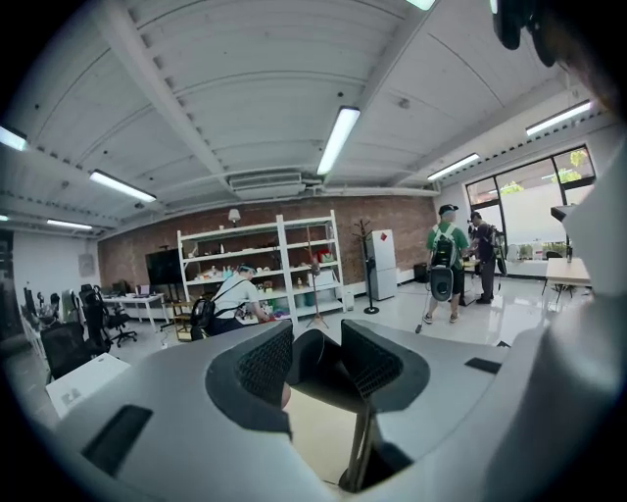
Of point (411, 158) and point (397, 172), the one in front from the camera's view is point (411, 158).
The estimated depth of point (424, 209) from the camera is 12 ft.
The z-distance from the camera to point (217, 159) is 6 ft.
Relative to the camera, point (382, 161) sits at a depth of 8 ft.
The image puts point (401, 304) at a depth of 8 ft.
Point (234, 207) has a depth from the camera of 10 ft.
